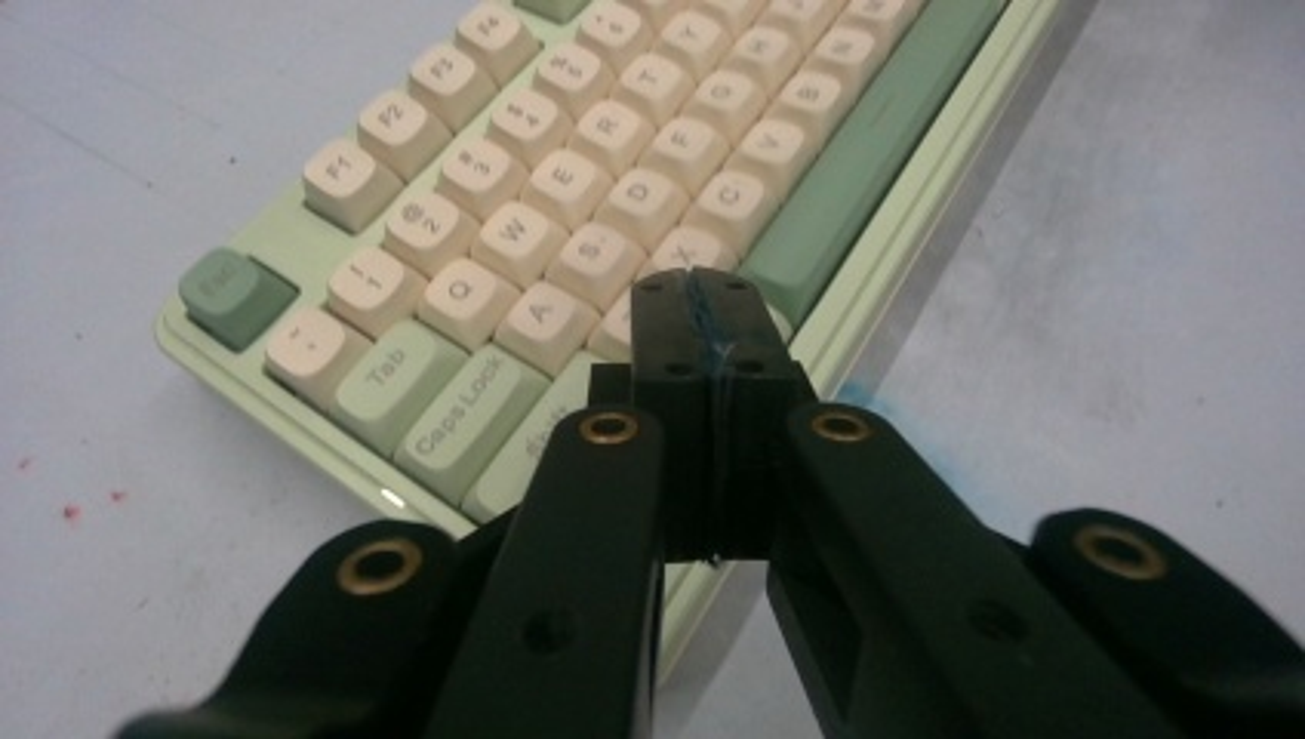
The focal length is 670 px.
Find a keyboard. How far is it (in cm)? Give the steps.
Pixel: (586, 186)
Edges: (194, 373), (1028, 57)
Apparent size = sqrt((1028 - 194)^2 + (373 - 57)^2) = 892 px
Physical size ≈ 22.4 cm
Depth = focal length * physical size / apparent size = 670 * 22.4 / 892 = 16.8 cm
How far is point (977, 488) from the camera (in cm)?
14.6
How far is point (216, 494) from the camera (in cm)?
16.6
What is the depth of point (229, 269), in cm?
14.8
